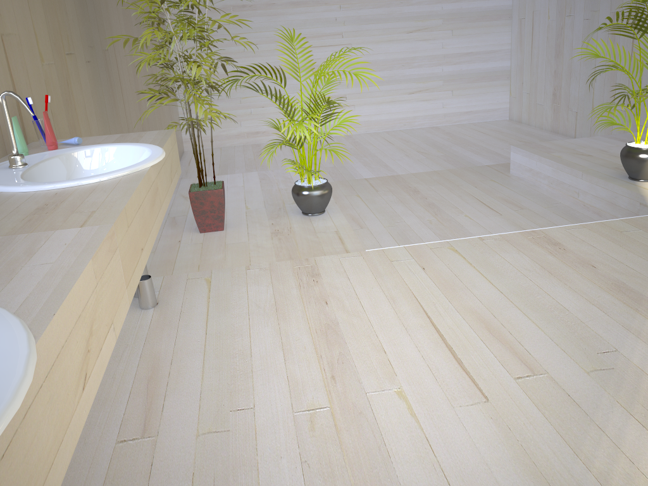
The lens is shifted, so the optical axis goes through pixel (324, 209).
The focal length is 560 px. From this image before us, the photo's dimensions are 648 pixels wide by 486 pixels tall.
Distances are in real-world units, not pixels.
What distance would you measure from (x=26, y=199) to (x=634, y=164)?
364cm

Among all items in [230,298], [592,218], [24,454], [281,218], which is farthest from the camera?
[592,218]

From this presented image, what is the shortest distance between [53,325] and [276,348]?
142 centimetres

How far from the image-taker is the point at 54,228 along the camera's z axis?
42.0 inches

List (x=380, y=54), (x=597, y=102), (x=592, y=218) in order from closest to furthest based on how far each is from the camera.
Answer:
(x=592, y=218) < (x=597, y=102) < (x=380, y=54)

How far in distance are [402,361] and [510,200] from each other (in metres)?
2.82

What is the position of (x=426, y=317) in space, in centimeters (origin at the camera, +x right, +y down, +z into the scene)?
(40, 42, 220)

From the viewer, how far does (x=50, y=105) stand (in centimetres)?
238

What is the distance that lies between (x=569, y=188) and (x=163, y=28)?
4919 mm

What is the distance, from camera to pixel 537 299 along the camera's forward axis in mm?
2279

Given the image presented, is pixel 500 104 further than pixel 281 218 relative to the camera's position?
Yes

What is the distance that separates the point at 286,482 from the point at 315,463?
0.10 m

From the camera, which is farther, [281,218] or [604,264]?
[281,218]

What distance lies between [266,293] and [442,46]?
5.97 meters

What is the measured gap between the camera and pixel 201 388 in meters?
1.86

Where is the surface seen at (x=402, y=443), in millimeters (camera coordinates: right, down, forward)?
(216, 645, 1546)

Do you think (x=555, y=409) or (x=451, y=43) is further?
(x=451, y=43)

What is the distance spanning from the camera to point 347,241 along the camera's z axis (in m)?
3.06

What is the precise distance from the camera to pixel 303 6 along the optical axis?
7.14 metres

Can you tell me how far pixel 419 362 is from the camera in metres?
1.91

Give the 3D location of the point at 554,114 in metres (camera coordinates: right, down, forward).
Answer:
(2.81, -1.15, 6.84)

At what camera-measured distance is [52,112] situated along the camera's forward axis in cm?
240

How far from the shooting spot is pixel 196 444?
1600mm
